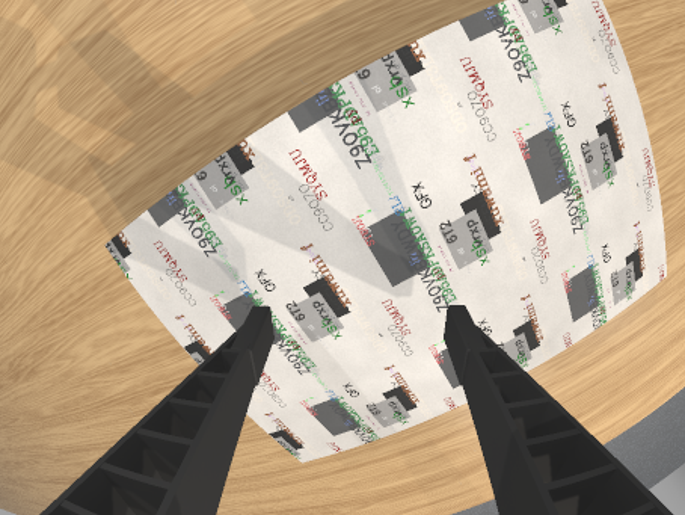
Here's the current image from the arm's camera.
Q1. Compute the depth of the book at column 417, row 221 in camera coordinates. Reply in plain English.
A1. In camera coordinates, the book at column 417, row 221 has a depth of 0.130 m.

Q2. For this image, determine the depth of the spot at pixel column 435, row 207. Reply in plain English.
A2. The spot at pixel column 435, row 207 sits 0.127 m from the camera.

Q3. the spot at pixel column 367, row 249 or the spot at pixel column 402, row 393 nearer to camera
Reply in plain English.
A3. In this photo, of the spot at pixel column 367, row 249 and the spot at pixel column 402, row 393, the one closer to the camera is the spot at pixel column 367, row 249.

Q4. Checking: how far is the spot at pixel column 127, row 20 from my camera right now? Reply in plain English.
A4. In camera coordinates, the spot at pixel column 127, row 20 has a depth of 0.122 m.

